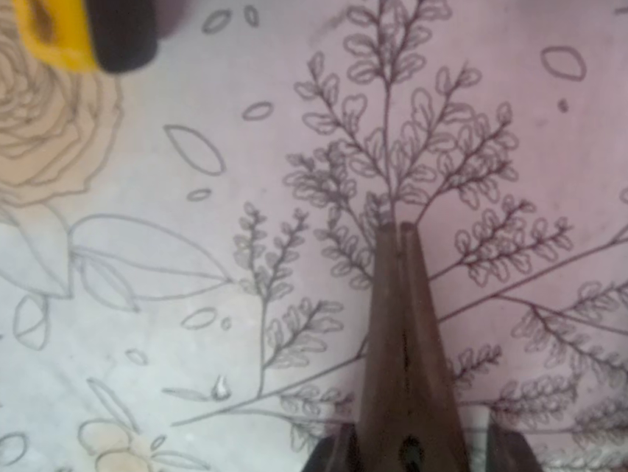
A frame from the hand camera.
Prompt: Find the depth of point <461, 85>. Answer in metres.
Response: 0.07 m, roughly.

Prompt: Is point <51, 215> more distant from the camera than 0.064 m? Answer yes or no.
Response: yes

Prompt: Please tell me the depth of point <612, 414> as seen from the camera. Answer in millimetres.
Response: 91 mm, roughly.

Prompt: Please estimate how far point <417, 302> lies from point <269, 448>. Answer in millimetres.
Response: Around 45 mm, point to point.

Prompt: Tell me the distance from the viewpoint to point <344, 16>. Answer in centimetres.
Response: 7 cm from the camera.

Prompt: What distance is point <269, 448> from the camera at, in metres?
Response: Around 0.11 m.

